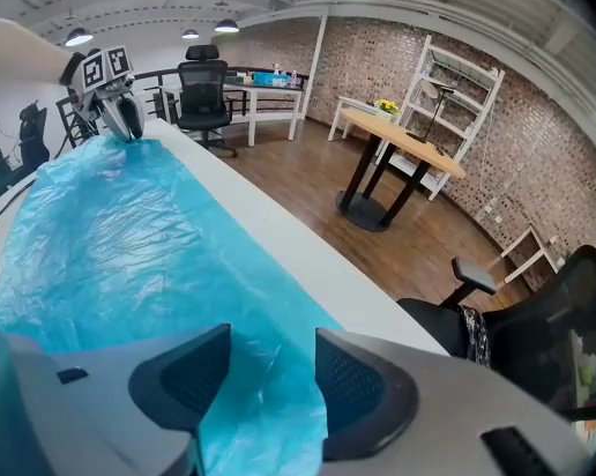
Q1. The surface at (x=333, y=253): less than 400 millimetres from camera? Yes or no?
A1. Yes

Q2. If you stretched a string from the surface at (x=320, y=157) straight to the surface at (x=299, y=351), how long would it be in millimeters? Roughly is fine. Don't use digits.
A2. Two thousand four hundred twenty-one millimetres

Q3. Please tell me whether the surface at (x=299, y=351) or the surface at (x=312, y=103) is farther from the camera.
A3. The surface at (x=312, y=103)

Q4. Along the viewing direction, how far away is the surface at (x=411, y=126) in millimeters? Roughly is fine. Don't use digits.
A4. Two thousand three hundred eighty millimetres

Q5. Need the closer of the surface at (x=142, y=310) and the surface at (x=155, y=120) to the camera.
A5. The surface at (x=142, y=310)

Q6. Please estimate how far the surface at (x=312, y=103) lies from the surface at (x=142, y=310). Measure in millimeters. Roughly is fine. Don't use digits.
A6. Four thousand four hundred eighty-three millimetres

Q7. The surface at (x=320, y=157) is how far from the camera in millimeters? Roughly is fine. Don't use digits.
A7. Two thousand two hundred seventeen millimetres

